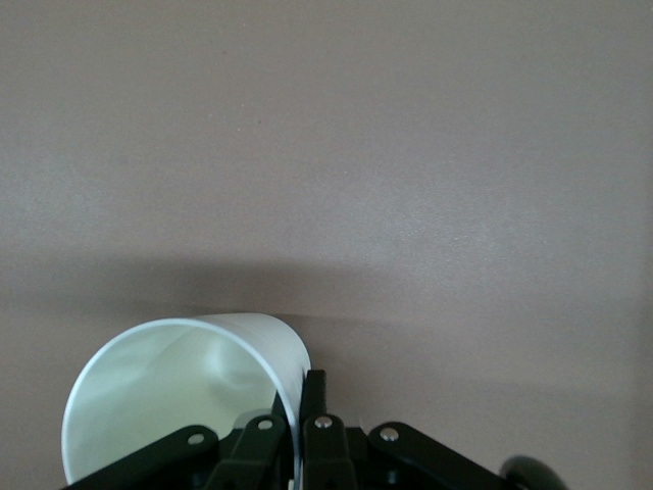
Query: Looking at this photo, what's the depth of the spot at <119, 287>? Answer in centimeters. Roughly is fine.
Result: 20cm.
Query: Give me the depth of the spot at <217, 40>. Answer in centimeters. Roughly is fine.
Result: 21cm.
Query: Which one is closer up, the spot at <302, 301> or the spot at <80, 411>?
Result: The spot at <80, 411>.
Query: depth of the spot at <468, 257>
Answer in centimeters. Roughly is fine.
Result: 20cm.
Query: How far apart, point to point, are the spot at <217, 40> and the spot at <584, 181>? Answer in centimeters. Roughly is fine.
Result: 20cm.
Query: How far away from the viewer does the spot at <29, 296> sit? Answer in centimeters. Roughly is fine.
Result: 21cm.
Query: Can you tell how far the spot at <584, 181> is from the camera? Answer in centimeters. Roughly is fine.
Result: 20cm.
